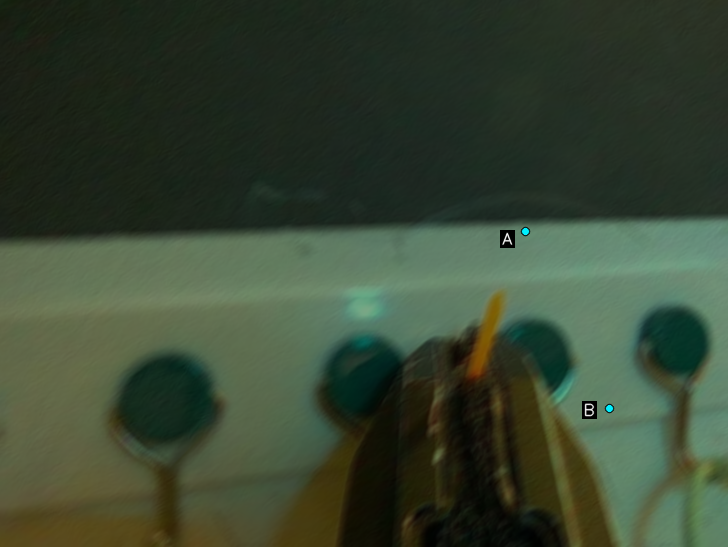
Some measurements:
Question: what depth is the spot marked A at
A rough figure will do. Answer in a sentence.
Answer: I'd say 14 centimeters.

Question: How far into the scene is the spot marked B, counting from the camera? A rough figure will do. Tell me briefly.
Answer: Somewhere near 13 centimeters.

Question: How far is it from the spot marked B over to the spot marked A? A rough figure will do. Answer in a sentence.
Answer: It's about 5 centimeters.

